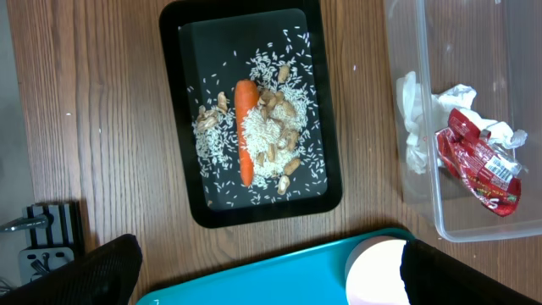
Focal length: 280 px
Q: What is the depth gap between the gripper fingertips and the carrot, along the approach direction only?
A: The gripper's remaining advance to be level with the carrot is 10.1 inches.
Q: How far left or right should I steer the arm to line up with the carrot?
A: The sideways correction needed to align the end effector with the carrot is 1.1 inches left.
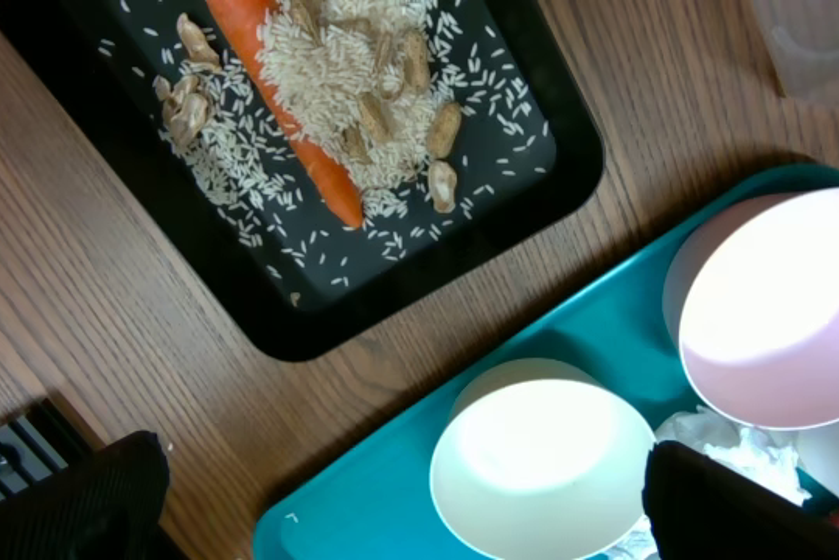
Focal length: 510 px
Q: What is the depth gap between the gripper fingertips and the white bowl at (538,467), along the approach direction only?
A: The gripper's remaining advance to be level with the white bowl at (538,467) is 6.2 inches.
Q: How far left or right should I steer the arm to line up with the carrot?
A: The sideways correction needed to align the end effector with the carrot is 1.5 inches left.
